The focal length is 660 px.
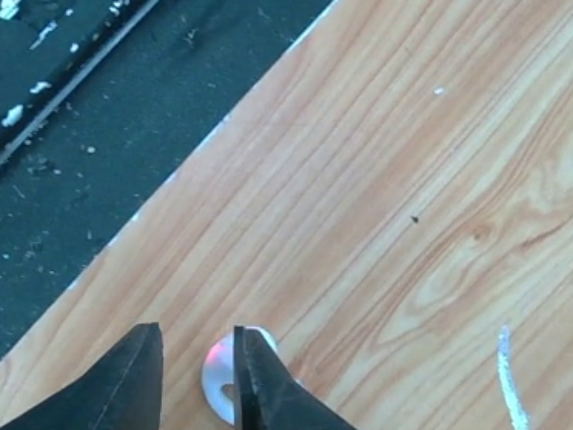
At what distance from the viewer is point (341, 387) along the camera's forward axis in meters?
0.18

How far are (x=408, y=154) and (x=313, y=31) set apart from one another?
4.3cm

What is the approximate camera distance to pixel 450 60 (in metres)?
0.20

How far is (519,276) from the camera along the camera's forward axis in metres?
0.19

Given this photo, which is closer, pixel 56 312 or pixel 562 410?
pixel 56 312

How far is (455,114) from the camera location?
0.19 meters

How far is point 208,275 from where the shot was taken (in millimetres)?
173

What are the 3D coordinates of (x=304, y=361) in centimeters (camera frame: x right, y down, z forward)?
(0.4, 4.0, 17.7)

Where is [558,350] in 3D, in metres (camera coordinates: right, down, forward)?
(0.077, 0.039, 0.195)

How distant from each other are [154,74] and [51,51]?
0.112ft

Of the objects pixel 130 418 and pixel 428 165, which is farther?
pixel 428 165

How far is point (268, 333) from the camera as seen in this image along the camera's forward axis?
0.570 ft

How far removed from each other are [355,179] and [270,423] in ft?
0.35

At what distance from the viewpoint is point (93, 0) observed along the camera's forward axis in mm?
173

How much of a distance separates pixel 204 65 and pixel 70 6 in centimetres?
4.3

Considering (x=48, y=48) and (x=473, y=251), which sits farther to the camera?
(x=473, y=251)

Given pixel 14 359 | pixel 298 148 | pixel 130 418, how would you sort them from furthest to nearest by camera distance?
pixel 298 148 → pixel 14 359 → pixel 130 418

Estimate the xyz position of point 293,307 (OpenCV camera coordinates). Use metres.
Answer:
(0.002, 0.025, 0.178)

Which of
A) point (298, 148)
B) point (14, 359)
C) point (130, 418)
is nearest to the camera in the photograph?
point (130, 418)

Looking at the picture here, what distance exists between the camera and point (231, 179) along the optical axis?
6.97 inches

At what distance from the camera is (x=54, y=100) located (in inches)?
7.36

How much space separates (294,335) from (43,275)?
7.3cm
